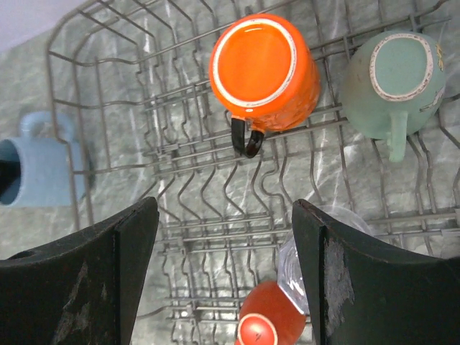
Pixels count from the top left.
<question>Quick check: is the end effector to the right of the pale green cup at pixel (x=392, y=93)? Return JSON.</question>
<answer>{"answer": false}</answer>
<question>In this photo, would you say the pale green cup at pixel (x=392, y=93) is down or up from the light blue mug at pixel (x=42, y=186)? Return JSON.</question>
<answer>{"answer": "up"}</answer>
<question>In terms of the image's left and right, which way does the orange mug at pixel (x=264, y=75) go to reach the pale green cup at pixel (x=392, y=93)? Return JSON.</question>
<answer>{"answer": "right"}</answer>
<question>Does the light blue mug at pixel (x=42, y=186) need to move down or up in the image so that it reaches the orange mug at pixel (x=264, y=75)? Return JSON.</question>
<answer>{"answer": "up"}</answer>
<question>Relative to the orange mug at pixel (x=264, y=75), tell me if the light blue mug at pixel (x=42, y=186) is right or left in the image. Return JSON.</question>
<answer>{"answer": "left"}</answer>
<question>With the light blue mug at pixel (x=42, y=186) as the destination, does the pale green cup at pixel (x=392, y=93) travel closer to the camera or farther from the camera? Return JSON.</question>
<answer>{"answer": "farther"}</answer>
